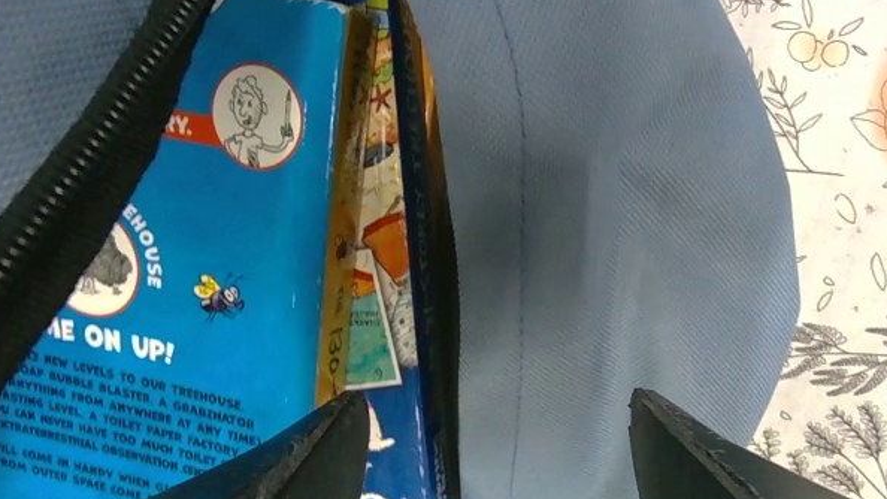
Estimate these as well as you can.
* **forward distance from the fingertips along the approach axis to the bag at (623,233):** 54 millimetres
* **the blue book cover at (170,372) from gripper fingertips:** 88 millimetres
* **L/R of the bag w.r.t. gripper:** Right
